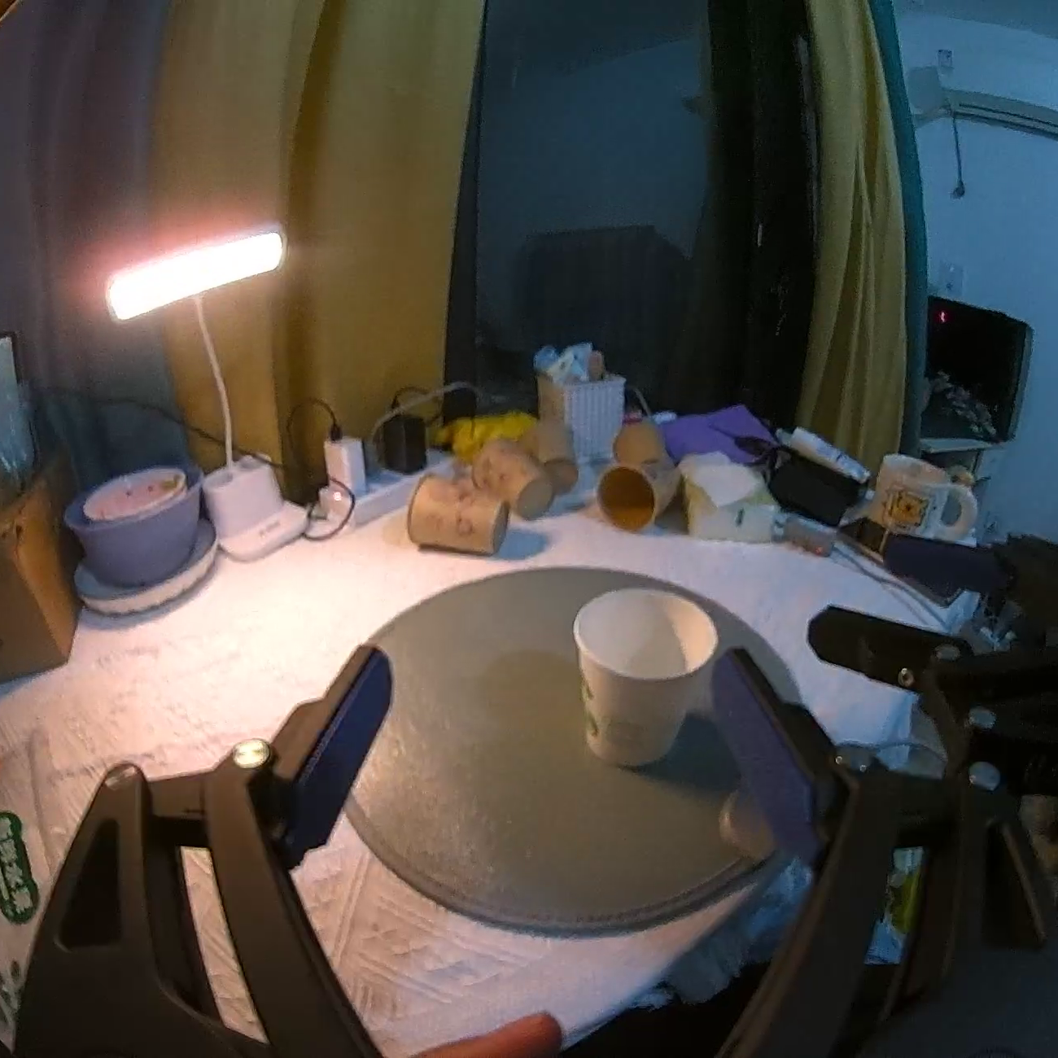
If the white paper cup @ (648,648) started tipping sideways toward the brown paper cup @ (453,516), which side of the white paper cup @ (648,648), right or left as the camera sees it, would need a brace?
left

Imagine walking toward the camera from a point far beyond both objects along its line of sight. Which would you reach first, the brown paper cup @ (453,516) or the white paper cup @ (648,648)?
the brown paper cup

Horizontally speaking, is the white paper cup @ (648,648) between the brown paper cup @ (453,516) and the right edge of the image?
yes

